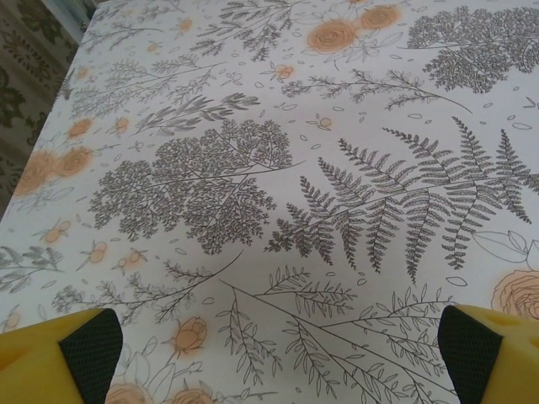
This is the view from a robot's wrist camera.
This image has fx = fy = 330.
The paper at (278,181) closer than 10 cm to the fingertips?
Nope.

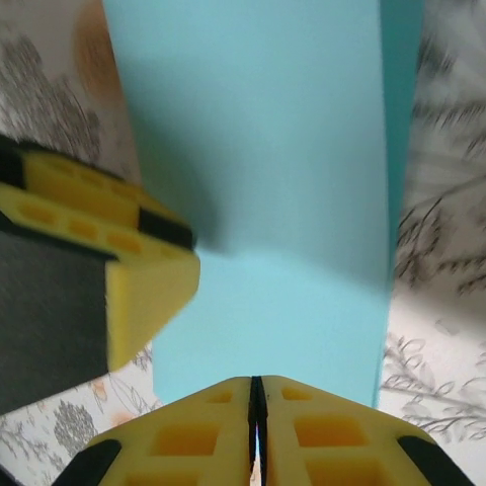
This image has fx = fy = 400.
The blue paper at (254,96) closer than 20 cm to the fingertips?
Yep.

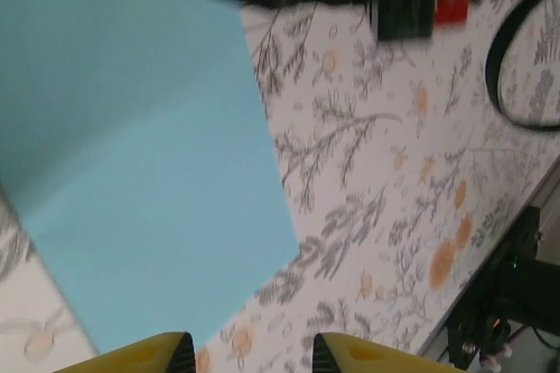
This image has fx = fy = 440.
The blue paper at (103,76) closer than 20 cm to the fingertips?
Yep.

